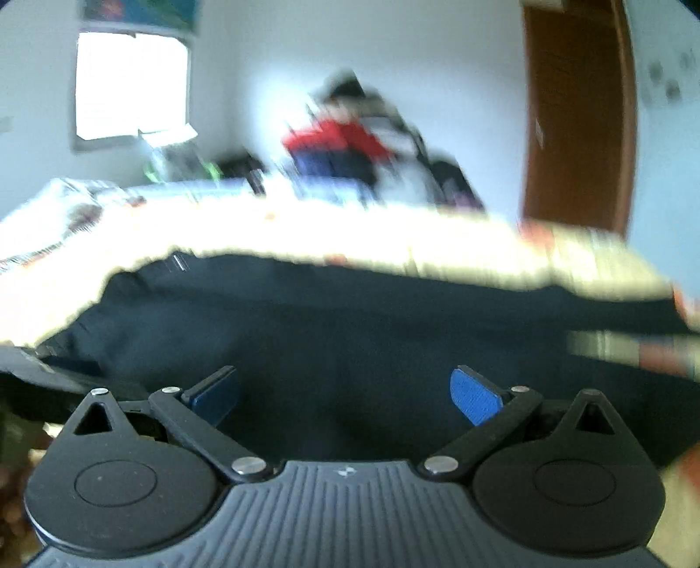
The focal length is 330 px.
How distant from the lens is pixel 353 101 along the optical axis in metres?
1.972

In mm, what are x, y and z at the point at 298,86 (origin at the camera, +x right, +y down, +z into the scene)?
(-428, -1779, 2361)

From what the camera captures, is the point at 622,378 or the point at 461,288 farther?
the point at 461,288

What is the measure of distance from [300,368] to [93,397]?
166 mm

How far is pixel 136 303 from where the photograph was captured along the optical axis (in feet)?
1.050

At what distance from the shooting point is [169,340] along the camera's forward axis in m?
0.260

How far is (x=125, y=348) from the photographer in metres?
0.255

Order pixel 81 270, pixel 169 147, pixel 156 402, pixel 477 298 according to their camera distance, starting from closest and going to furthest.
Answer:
pixel 156 402, pixel 477 298, pixel 81 270, pixel 169 147

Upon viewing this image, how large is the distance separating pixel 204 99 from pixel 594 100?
325.0 centimetres

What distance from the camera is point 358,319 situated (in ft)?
0.880

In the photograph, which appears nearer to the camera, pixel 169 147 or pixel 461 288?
pixel 461 288

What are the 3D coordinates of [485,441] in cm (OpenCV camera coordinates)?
(3.1, 3.3, 6.4)

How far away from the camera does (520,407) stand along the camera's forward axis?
77 mm

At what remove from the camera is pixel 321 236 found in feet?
1.944

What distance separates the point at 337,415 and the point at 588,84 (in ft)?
9.156

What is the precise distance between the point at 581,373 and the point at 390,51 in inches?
105.54

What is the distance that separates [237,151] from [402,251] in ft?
9.383

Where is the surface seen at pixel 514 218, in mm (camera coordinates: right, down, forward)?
(1285, -589, 2256)

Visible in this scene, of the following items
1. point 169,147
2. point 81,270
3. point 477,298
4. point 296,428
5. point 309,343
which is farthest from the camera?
point 169,147

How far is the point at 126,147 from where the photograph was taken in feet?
5.970

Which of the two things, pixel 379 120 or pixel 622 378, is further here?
pixel 379 120

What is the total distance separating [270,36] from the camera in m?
2.222

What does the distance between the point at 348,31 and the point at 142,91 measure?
1719 millimetres
